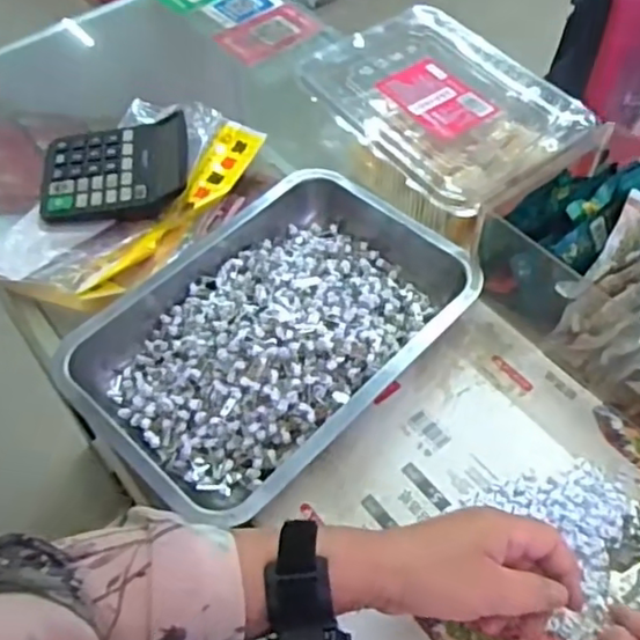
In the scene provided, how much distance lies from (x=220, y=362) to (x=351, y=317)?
0.11m

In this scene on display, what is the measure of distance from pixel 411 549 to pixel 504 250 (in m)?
0.27

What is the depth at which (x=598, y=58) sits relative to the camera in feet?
4.17

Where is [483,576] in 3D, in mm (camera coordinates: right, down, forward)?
(91, 144, 395)

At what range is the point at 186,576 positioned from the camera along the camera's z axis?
38.2 cm

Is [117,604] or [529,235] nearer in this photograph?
[117,604]

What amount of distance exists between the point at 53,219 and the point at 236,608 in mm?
425

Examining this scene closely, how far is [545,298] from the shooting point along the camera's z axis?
1.854ft

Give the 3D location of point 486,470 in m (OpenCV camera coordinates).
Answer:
(0.123, 0.111, 0.519)

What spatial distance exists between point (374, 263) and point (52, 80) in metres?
0.52

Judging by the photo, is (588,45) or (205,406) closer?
(205,406)

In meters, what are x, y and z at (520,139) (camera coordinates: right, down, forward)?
(0.177, -0.160, 0.620)

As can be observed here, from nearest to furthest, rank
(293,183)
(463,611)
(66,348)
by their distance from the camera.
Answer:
1. (463,611)
2. (66,348)
3. (293,183)

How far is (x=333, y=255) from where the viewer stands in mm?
632

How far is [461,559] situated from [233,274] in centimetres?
30.7

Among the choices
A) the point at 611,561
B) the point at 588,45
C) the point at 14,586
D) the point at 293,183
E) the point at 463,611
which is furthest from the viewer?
the point at 588,45

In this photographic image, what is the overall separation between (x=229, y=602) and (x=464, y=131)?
44.4cm

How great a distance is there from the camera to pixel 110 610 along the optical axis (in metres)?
0.35

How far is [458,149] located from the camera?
2.027 ft

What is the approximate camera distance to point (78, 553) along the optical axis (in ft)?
1.24

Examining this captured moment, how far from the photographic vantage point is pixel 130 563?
374 millimetres

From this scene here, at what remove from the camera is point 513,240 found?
552mm
